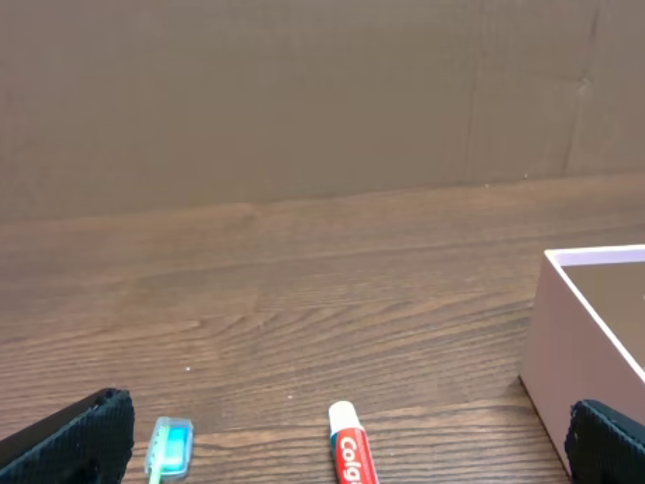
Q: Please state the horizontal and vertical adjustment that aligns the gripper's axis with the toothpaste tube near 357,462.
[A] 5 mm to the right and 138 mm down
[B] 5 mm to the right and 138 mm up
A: [A]
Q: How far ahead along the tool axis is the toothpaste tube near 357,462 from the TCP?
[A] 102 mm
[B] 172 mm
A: [A]
